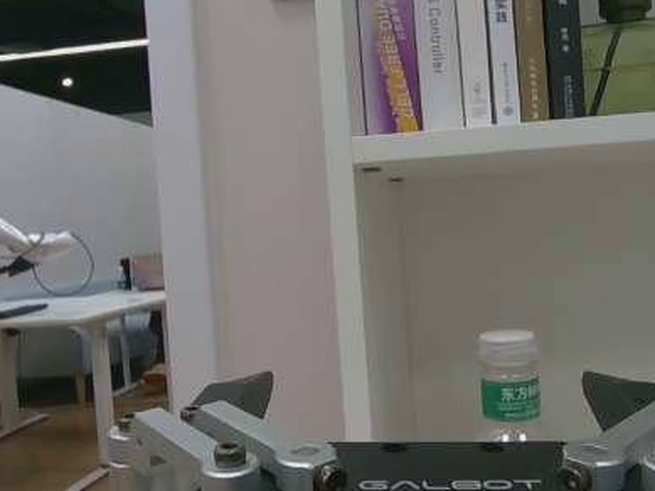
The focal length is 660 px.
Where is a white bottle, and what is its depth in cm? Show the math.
Location: (511, 392)
Edge pixels: (480, 385), (537, 385)
Apparent size = 537 − 480 = 57 px
Real size ≈ 3.9 cm
Depth = focal length × real size ÷ apparent size = 660 × 3.9 ÷ 57 = 45.2 cm
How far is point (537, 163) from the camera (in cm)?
54.4
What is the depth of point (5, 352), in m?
3.426
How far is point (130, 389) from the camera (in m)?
4.122
